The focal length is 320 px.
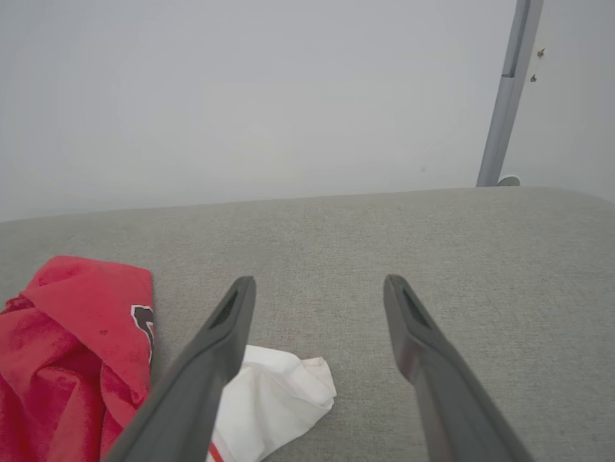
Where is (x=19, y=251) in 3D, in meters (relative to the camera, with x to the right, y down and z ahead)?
(-0.391, 0.027, 0.428)

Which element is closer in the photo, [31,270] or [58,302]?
[58,302]

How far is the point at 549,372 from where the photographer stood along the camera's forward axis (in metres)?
0.21

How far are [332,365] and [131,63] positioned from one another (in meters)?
0.53

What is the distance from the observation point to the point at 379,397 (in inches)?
8.54

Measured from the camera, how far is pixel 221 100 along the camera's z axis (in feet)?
1.71

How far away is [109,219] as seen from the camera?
18.31 inches

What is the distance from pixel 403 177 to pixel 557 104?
0.31 m

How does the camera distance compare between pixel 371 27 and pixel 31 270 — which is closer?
pixel 31 270

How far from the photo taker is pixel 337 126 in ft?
1.78

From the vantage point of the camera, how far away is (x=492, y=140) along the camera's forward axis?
572mm

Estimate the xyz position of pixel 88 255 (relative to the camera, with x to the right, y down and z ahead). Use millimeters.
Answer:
(-266, 30, 387)

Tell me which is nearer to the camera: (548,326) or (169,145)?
(548,326)

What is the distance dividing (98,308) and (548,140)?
0.76 meters

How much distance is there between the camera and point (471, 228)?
1.139 ft

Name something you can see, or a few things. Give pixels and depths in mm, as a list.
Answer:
- garment (56,346): 224 mm

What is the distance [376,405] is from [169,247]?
0.28m

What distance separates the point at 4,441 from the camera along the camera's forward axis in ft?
0.63
